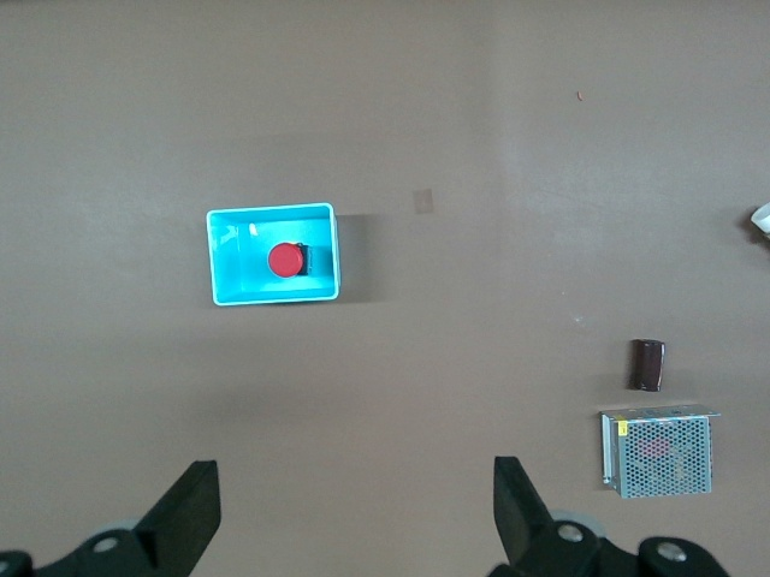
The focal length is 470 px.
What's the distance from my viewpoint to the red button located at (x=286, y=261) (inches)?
~20.3 in.
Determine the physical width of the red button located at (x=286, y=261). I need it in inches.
~1.5 in.
